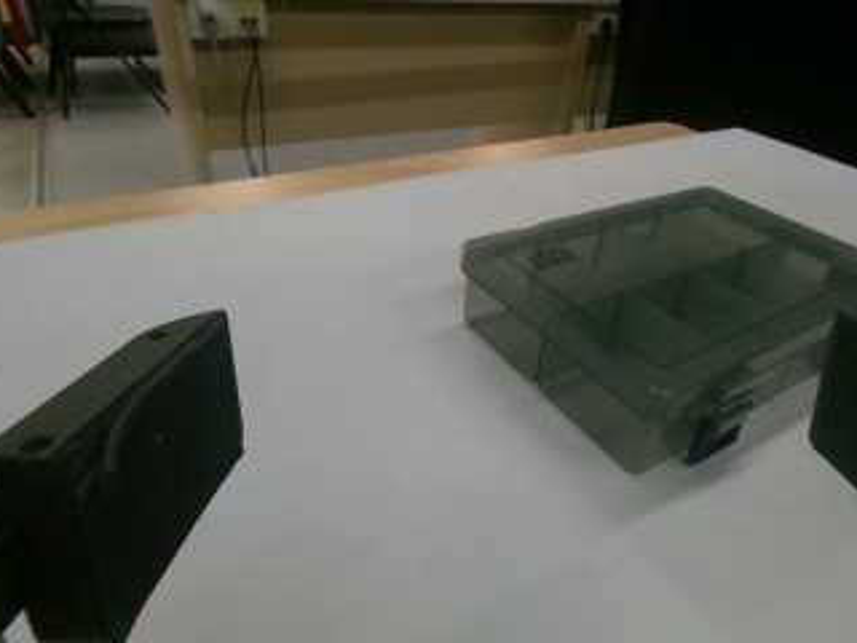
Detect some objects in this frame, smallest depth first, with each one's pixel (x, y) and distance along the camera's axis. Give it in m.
- black power cable: [255, 81], 1.454 m
- dark chair: [73, 30], 2.895 m

